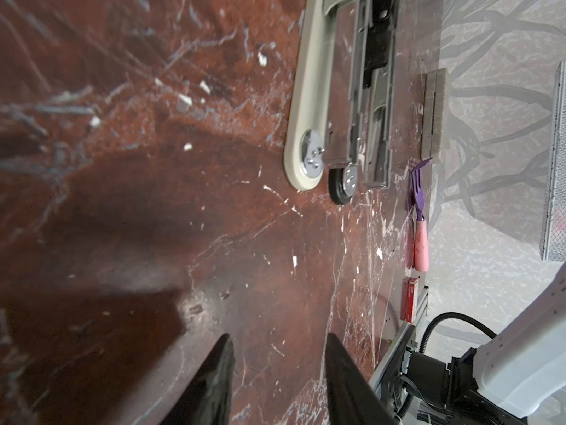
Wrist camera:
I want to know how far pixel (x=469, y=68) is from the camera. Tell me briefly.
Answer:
Depth: 0.603 metres.
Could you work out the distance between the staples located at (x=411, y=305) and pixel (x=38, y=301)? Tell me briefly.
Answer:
Somewhere around 0.521 metres.
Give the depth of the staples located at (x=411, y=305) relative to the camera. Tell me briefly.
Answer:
Estimated at 0.458 metres.
